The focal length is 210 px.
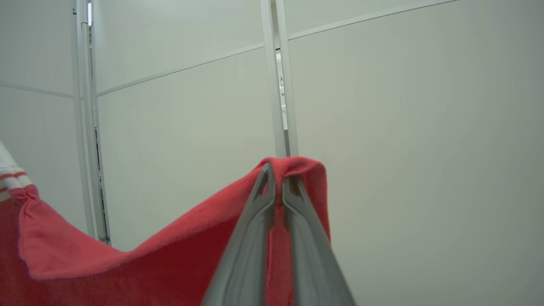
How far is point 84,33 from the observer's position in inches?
38.25

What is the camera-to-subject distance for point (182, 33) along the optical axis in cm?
84.7

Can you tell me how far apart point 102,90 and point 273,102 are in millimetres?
866

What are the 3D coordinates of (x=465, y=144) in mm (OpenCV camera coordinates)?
(565, -22, 602)

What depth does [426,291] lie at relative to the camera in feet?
2.065

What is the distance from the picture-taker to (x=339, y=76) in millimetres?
720

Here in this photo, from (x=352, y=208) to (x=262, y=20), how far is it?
737 mm

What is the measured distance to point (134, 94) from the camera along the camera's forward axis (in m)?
0.934

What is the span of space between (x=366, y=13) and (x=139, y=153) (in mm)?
1049

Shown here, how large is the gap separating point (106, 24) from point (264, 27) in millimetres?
822

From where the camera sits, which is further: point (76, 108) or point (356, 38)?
point (76, 108)

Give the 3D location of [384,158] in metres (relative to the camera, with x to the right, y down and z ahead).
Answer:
(0.361, 0.022, 0.675)

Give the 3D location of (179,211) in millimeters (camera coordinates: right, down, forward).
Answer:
(-390, 247, 875)

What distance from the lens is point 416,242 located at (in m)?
0.641

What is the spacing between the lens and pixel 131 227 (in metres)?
0.962

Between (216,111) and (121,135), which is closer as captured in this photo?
(216,111)

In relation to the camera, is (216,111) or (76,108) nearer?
(216,111)

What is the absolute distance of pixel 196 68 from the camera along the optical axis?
83.5 centimetres

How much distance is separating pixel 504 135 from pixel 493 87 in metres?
0.140

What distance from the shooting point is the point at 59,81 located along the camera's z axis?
2.906 feet

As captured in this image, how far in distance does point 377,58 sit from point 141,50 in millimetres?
955
